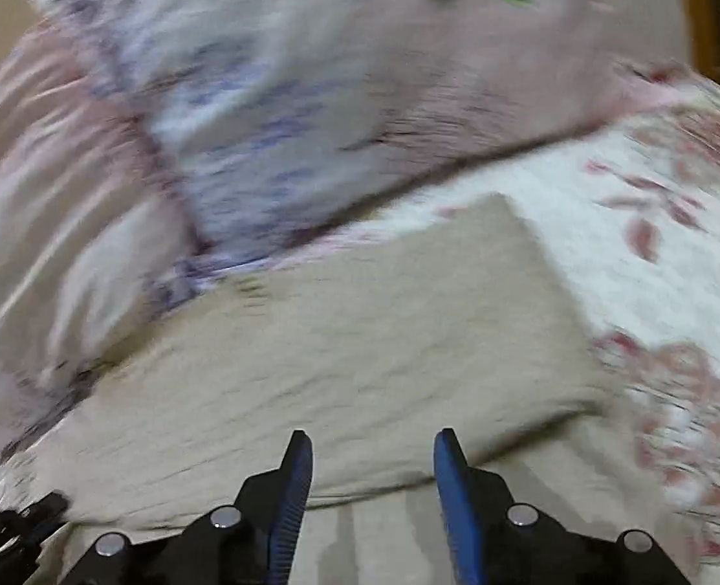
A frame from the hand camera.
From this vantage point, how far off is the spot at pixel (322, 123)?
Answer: 276 mm
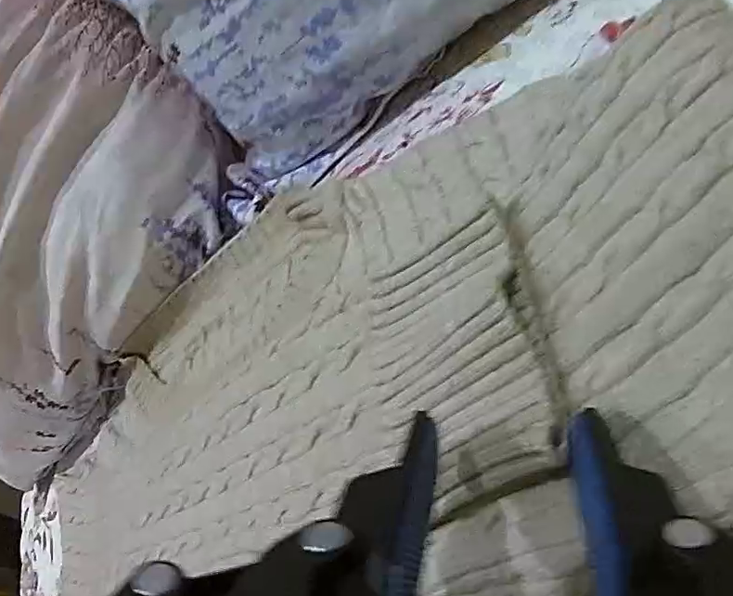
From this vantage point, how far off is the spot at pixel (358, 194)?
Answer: 238 mm
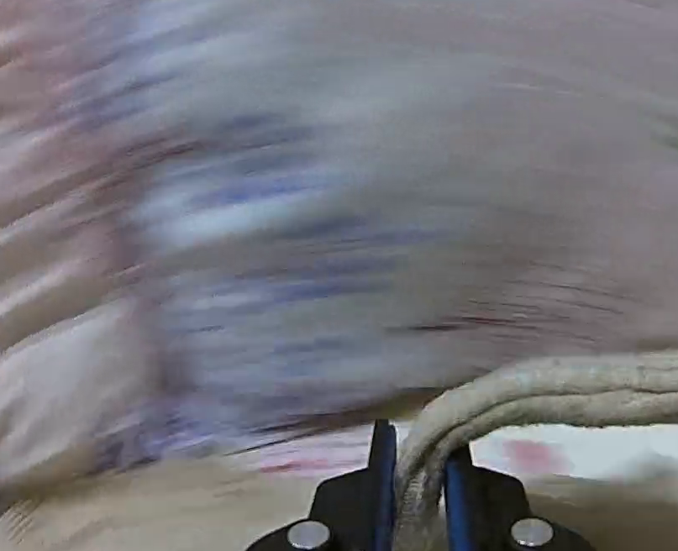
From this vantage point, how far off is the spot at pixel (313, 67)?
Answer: 236 mm
